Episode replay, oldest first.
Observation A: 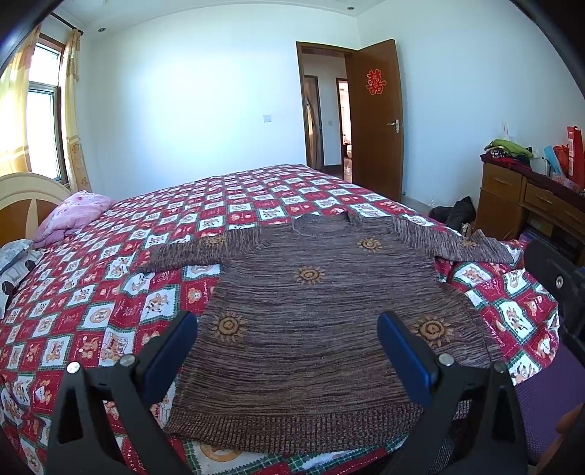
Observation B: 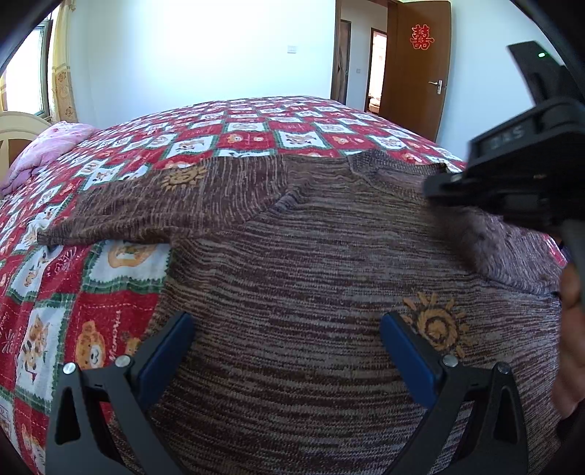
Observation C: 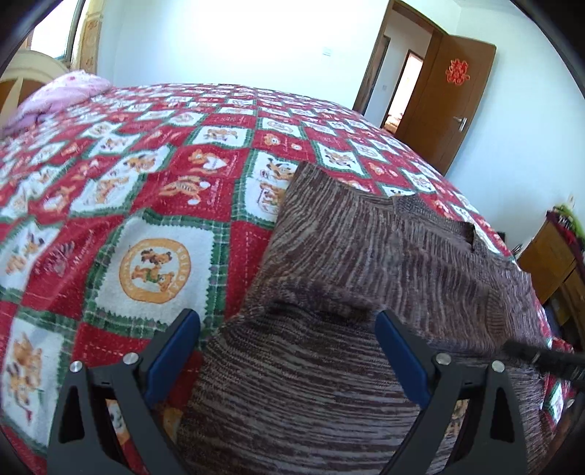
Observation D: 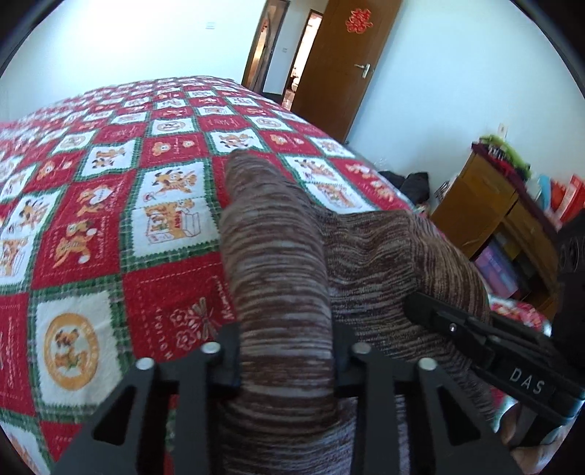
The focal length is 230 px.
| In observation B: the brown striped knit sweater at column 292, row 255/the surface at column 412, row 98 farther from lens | The surface at column 412, row 98. |
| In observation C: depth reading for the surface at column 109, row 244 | 12 cm. |
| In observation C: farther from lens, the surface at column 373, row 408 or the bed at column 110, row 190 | The bed at column 110, row 190. |
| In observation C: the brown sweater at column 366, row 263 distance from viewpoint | 16 cm. |
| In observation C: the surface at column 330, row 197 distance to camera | 21 cm. |
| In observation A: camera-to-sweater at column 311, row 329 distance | 29 cm. |
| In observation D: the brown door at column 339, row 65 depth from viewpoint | 161 cm. |
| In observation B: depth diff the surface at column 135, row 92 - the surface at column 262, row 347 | 120 cm. |
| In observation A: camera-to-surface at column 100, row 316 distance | 31 cm. |
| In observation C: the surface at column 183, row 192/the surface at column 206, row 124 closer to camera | The surface at column 183, row 192. |
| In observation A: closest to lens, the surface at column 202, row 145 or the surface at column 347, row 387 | The surface at column 347, row 387. |
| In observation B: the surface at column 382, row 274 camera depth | 13 cm. |
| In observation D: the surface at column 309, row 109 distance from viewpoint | 215 cm. |
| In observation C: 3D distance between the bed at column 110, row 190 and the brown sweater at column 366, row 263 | 25 cm. |
